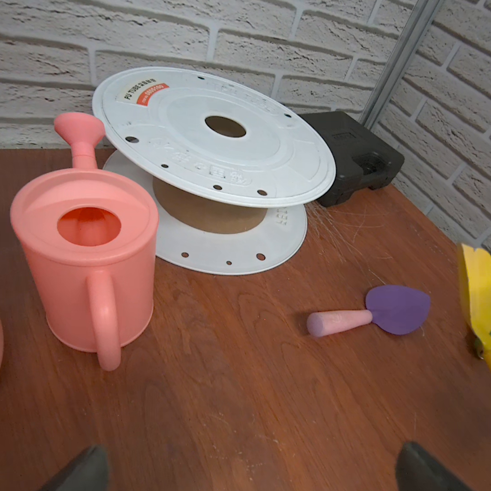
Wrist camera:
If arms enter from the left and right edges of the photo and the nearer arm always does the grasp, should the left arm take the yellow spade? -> no
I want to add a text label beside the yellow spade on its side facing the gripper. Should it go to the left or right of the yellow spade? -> left
